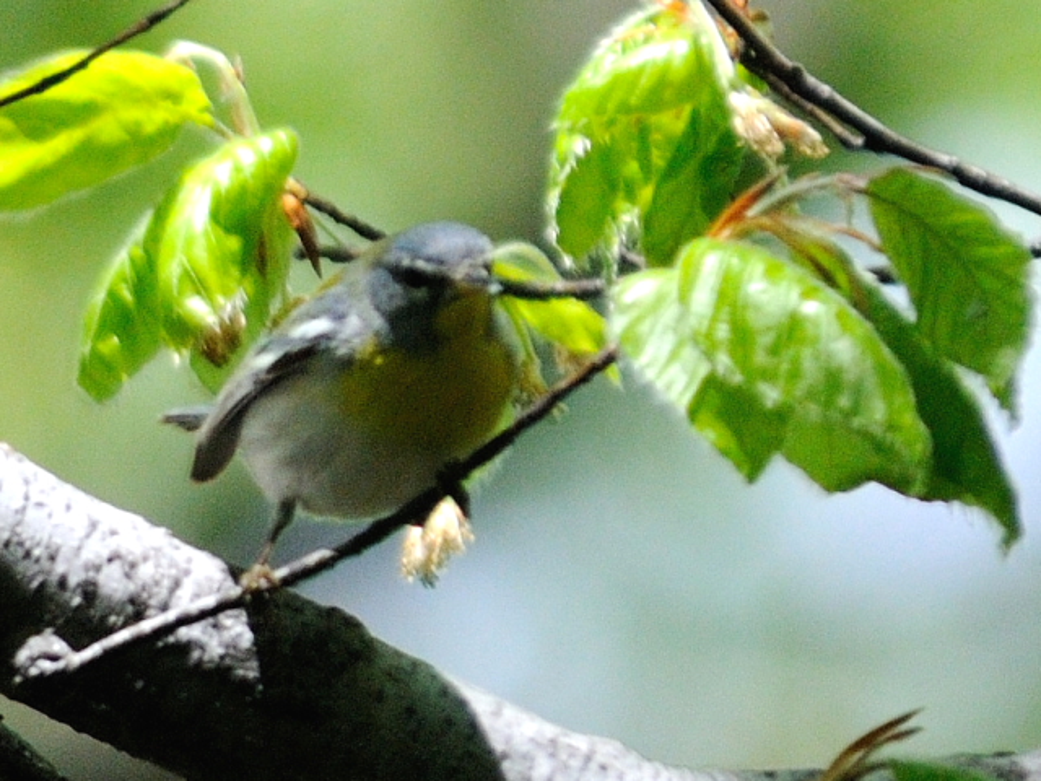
Tip to tip, the thin twig near (326, 557) measures about 5 inches.
The thin twig near (326, 557) appears at a camera distance of 15 inches.
